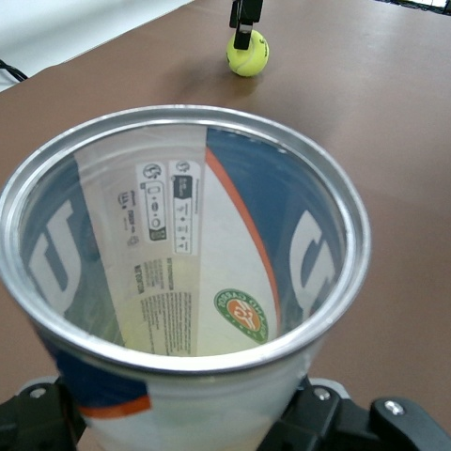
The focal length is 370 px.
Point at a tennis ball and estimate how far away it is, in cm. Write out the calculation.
Pixel: (245, 63)
Opposite edges: (227, 59), (268, 49)
Size in the image = sqrt((268 - 227)^2 + (59 - 49)^2) = 42 px
Real size: about 6.6 cm
Depth = focal length * real size / size in the image = 370 * 6.6 / 42 = 58.1 cm
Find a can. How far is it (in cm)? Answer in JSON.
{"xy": [181, 246], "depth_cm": 17.2}
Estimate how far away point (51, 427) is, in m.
0.089
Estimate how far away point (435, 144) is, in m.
0.483
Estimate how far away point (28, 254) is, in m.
0.109
